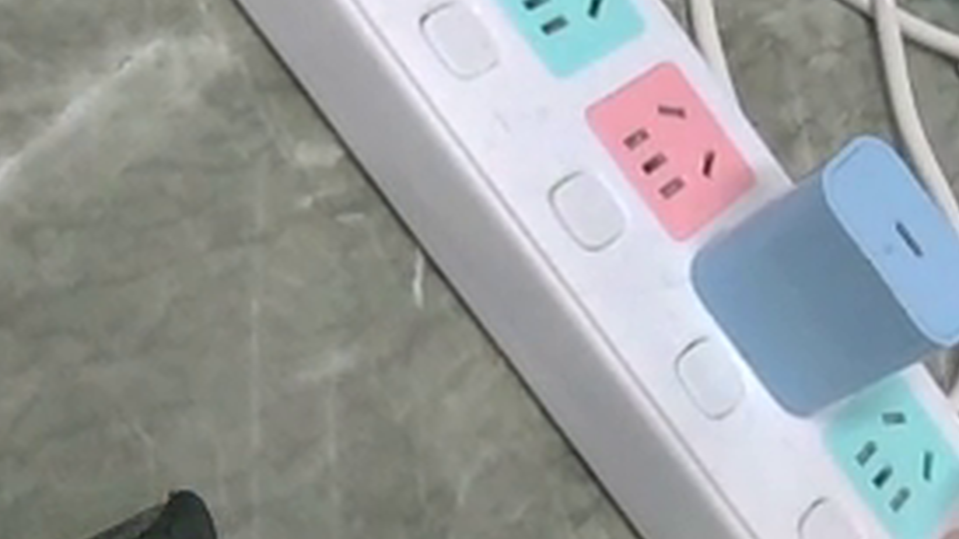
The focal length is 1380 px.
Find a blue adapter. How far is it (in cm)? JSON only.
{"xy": [838, 278], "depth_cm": 26.0}
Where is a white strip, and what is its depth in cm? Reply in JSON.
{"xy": [593, 285], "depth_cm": 26.8}
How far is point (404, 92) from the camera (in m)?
0.260
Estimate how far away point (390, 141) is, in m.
0.268
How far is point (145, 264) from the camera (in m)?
0.246
